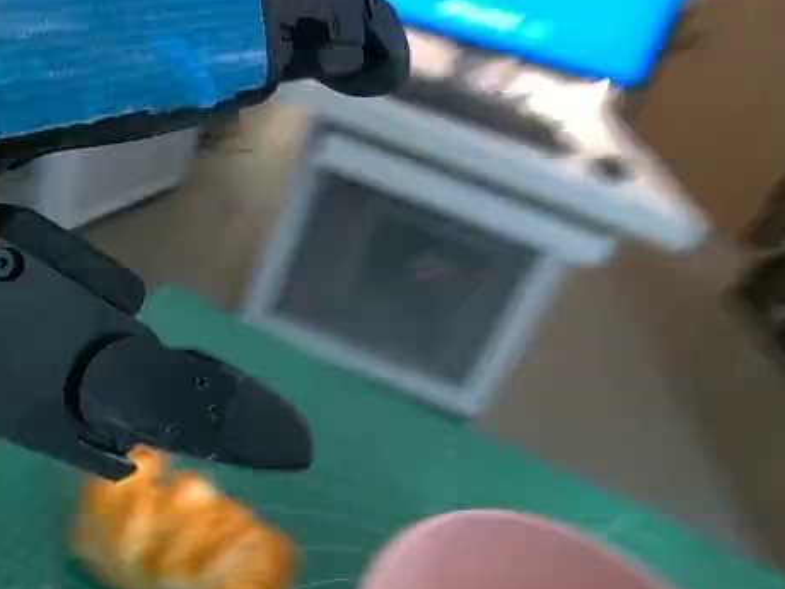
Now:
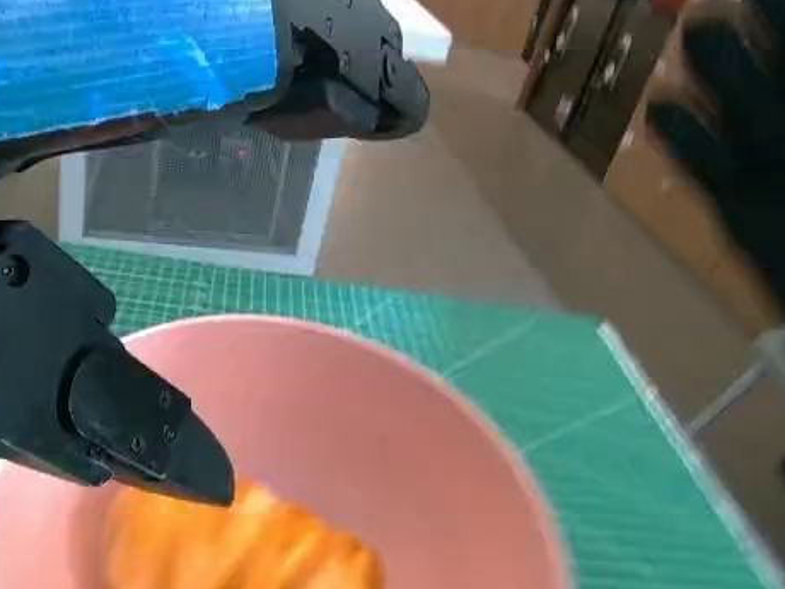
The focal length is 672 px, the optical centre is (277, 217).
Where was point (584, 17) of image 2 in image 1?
out of view
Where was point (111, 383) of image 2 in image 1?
on the gripper
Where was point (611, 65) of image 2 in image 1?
out of view
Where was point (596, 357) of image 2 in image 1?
out of view
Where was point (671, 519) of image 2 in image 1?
out of view
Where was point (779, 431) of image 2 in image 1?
out of view
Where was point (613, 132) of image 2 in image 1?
out of view
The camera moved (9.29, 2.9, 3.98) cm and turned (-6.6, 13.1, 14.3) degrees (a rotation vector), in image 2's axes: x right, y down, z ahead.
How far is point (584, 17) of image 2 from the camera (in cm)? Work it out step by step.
In image 1: out of view, so can't triangulate
Depth by eye ≈ 287.5 cm
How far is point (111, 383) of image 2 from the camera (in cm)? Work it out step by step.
In image 1: it moves with the camera, so can't triangulate
Depth by eye ≈ 9.3 cm
